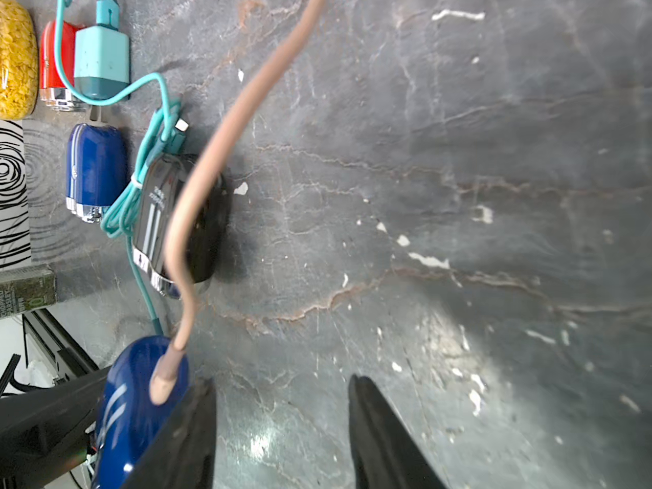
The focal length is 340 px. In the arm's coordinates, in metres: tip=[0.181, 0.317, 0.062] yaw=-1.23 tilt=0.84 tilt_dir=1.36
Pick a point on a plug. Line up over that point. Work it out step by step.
Plug: at (167, 376)
Going straight down, the gripper lands at: (378, 331)
Offset right in the picture ≈ -0.046 m
Offset up in the picture ≈ -0.009 m
Picture right, in the arm's axes = (cos(yaw), sin(yaw)) = (cos(-1.23), sin(-1.23)) = (0.334, -0.942)
Picture up, in the arm's axes = (-sin(yaw), cos(yaw)) = (0.942, 0.334)
Move = offset right · picture right + offset up · picture up = -0.046 · (0.334, -0.942) + (-0.009) · (0.942, 0.334) = (-0.024, 0.040) m
New position = tip + move = (0.181, 0.317) + (-0.024, 0.040) = (0.157, 0.357) m
Length of the move = √((-0.024)² + 0.040²) = 0.047 m
Lined up to begin with (within 0.02 m)? 0.047 ≥ 0.02, so no
